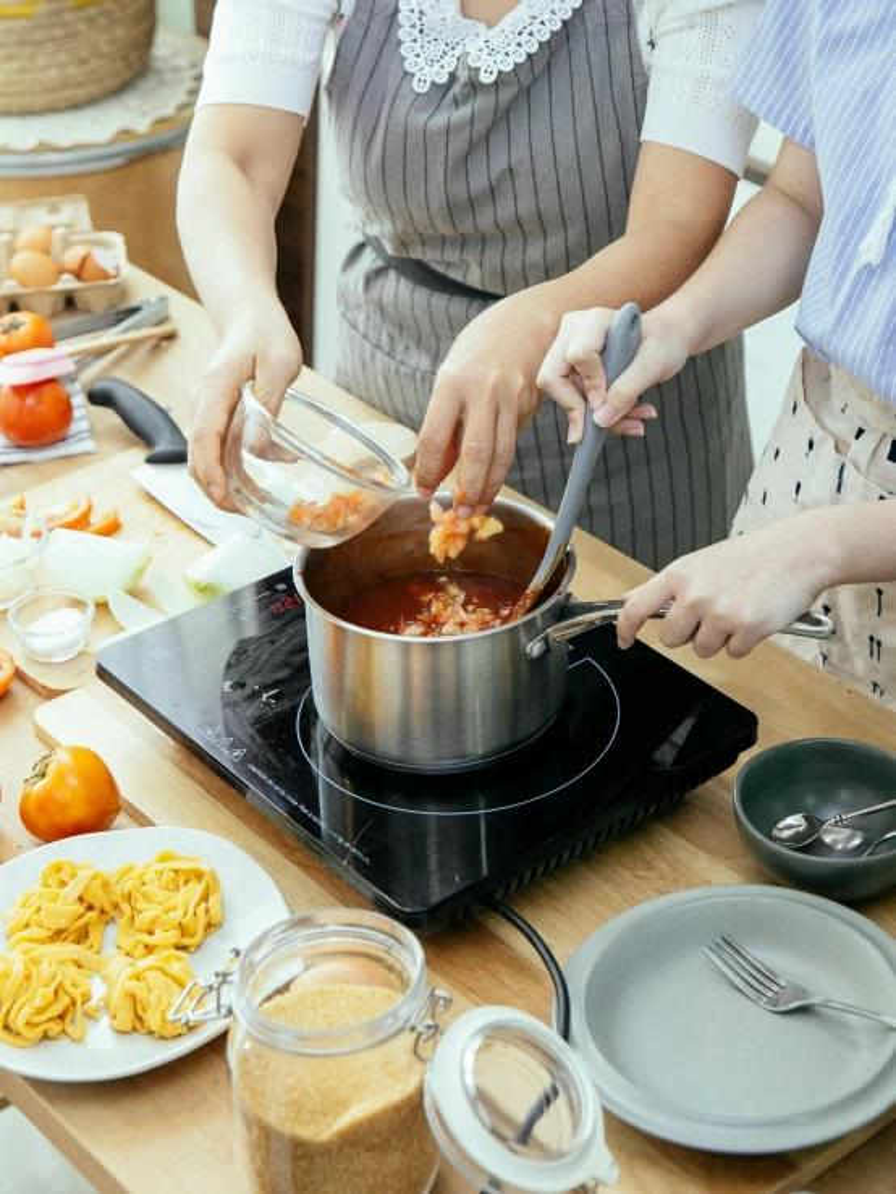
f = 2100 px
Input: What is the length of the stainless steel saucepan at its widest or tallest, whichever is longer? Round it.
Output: 0.3 meters
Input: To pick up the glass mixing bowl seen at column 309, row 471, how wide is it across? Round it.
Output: 0.1 meters
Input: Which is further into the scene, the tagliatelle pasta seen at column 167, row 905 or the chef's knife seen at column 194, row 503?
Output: the chef's knife
